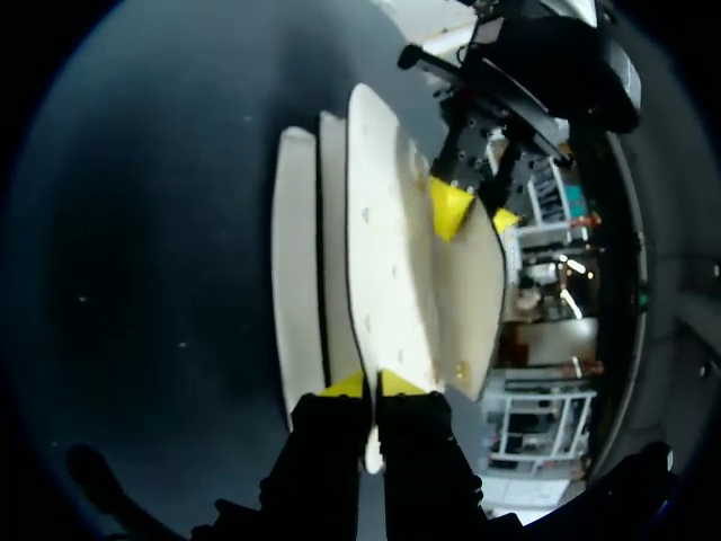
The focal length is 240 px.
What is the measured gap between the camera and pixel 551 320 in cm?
340.3

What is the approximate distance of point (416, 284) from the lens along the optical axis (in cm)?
14.4

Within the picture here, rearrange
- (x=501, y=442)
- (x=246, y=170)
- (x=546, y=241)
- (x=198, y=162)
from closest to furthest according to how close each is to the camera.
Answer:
(x=198, y=162) → (x=246, y=170) → (x=546, y=241) → (x=501, y=442)

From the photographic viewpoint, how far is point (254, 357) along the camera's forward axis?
0.11 meters

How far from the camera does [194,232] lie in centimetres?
9.0

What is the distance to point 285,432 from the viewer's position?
11.4 cm

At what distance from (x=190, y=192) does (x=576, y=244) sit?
344.8 cm

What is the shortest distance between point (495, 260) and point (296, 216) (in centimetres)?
11.5

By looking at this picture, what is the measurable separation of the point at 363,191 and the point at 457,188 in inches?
2.24

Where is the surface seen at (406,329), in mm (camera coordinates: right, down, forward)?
(19, 28, 134)

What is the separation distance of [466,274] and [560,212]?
2708 millimetres

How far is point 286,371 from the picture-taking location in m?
0.12

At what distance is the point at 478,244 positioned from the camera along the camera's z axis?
0.13m

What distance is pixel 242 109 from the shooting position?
0.352ft

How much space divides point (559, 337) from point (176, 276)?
191.02 inches

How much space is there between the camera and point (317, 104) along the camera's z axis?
0.16m

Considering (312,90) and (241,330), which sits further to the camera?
(312,90)

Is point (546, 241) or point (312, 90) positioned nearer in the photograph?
point (312, 90)

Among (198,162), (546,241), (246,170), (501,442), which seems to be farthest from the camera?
(501,442)

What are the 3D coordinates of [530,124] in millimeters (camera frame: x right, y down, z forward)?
(95, -93, 97)

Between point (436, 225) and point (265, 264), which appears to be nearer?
point (265, 264)

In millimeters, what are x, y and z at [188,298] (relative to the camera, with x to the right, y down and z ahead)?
(-84, 8, 86)

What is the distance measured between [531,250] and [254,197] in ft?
10.68
